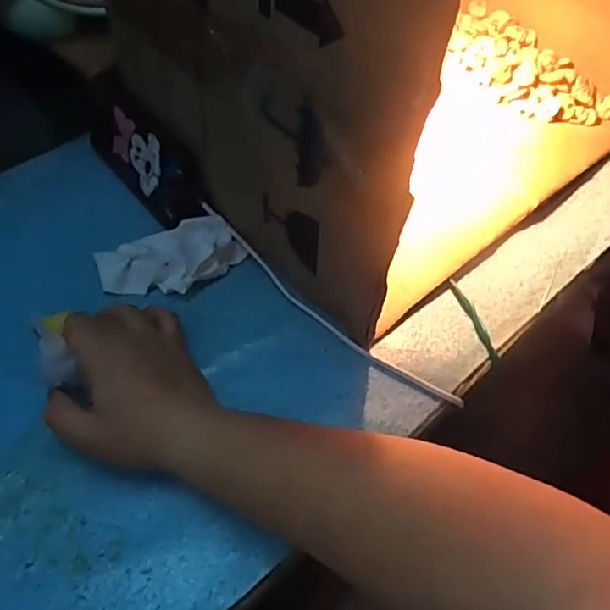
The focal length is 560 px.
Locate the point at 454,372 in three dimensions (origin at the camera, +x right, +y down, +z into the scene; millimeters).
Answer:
(111, 50, 412)

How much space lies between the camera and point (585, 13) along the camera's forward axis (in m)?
0.572

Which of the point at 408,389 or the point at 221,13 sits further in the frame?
the point at 408,389

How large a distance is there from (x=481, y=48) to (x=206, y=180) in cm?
36.2

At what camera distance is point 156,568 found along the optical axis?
0.328 metres

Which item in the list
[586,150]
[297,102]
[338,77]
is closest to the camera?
[338,77]

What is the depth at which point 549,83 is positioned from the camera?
585 mm

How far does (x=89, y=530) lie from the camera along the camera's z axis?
1.114 feet

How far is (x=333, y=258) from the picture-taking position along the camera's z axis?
37.2 cm

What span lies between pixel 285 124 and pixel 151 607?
0.288 m

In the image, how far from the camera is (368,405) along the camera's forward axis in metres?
0.394

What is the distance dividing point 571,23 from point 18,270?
60.3cm

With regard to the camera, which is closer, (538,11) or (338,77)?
(338,77)

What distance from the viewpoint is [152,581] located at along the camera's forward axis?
323 mm

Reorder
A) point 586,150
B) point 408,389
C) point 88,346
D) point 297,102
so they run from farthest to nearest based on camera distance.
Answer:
point 586,150
point 408,389
point 88,346
point 297,102

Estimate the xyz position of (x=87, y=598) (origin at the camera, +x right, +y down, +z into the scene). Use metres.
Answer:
(-0.124, 0.168, 0.318)

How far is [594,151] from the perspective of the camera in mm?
550

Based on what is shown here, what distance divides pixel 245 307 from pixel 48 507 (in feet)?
0.627

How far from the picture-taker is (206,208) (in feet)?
1.573

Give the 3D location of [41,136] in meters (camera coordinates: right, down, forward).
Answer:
(-0.373, -0.238, 0.788)

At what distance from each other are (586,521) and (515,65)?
0.527m
